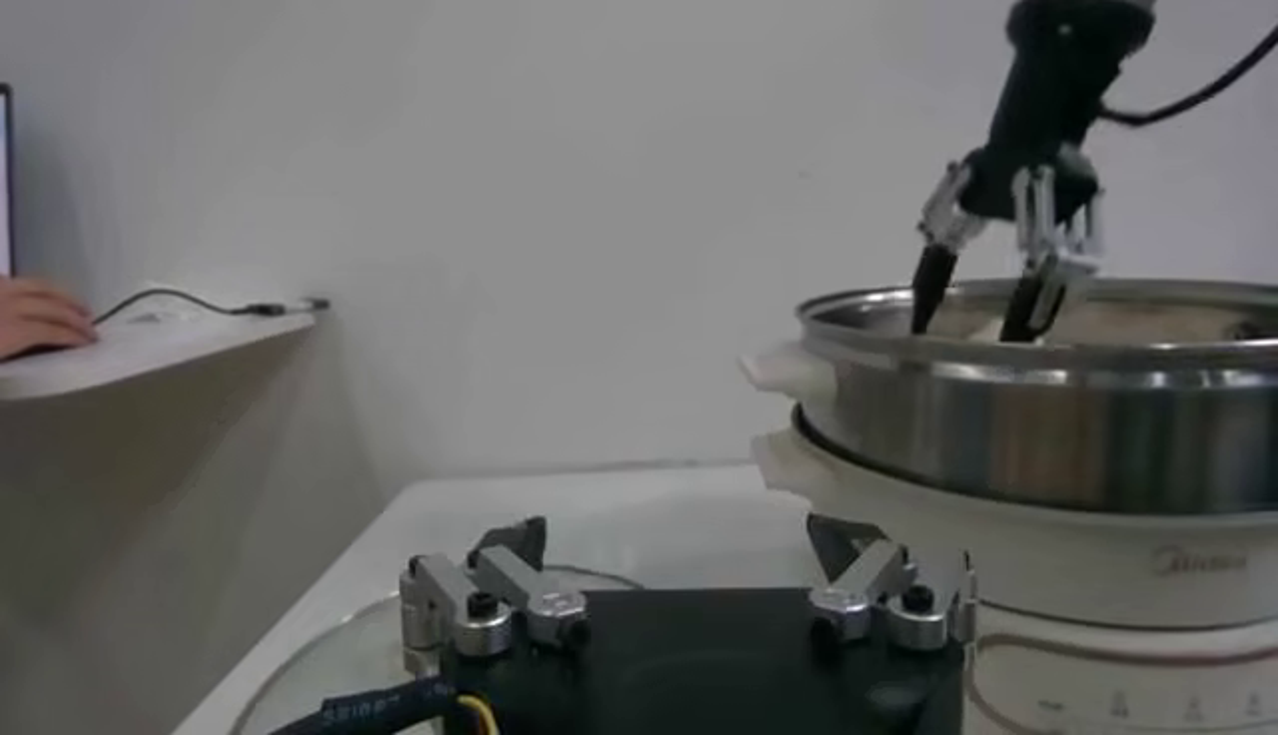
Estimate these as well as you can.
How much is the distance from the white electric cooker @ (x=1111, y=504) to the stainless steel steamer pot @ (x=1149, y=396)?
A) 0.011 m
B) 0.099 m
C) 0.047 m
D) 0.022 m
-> C) 0.047 m
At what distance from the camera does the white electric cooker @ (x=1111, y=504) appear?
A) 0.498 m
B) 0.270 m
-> B) 0.270 m
